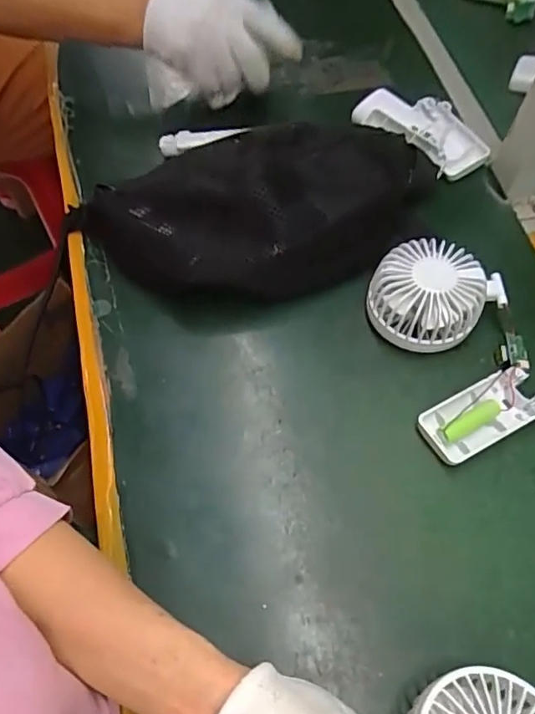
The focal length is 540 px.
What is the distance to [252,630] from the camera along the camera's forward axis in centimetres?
33.3

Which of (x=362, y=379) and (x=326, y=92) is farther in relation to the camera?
(x=326, y=92)

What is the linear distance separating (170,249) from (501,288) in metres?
0.27

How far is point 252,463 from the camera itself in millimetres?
396

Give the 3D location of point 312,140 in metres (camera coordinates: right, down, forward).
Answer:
(0.034, -0.164, 0.474)

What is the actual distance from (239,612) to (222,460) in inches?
4.33

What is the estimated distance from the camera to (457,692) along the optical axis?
0.28m

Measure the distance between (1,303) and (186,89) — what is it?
2.283 feet

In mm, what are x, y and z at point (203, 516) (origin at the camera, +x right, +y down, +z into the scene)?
(-46, 118, 371)

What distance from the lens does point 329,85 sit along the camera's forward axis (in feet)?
2.08

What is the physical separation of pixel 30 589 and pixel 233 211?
1.037 feet

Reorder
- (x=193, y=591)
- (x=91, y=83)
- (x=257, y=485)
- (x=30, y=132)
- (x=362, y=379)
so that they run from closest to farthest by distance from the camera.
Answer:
(x=193, y=591) → (x=257, y=485) → (x=362, y=379) → (x=91, y=83) → (x=30, y=132)

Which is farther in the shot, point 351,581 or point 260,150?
point 260,150

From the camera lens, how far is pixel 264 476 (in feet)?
1.28

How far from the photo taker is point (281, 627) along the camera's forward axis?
1.095ft

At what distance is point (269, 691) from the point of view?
0.25 metres

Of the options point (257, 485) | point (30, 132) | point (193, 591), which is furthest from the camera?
point (30, 132)

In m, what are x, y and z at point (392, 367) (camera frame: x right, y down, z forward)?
(0.100, 0.016, 0.449)

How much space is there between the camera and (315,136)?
0.48 metres

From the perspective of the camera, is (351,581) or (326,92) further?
(326,92)

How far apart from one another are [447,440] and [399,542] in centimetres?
8.4

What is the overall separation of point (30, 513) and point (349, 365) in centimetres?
26.3

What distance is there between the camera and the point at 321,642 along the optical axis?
0.33 meters
